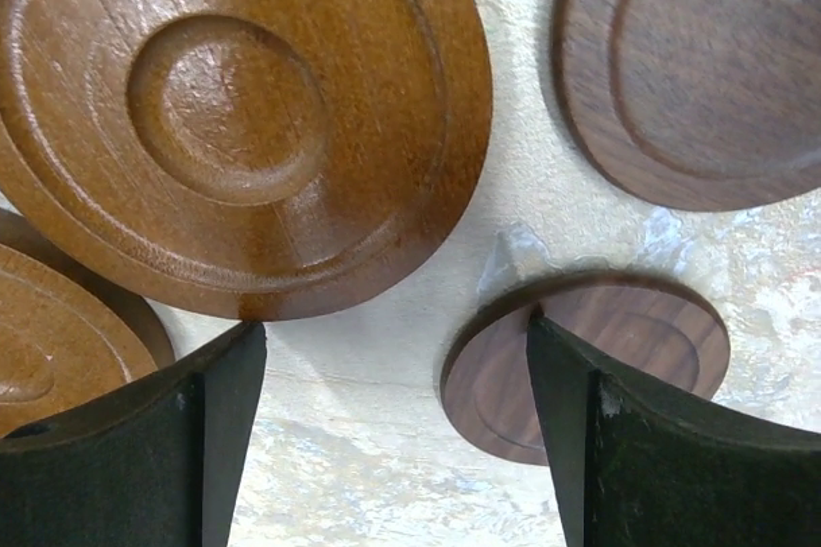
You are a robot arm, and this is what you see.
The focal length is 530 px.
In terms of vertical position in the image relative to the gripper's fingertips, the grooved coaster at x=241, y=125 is further up.
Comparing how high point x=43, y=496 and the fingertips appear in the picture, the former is lower.
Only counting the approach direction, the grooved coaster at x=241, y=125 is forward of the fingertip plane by 0.014 m.
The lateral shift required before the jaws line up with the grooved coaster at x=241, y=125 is 0.032 m left.
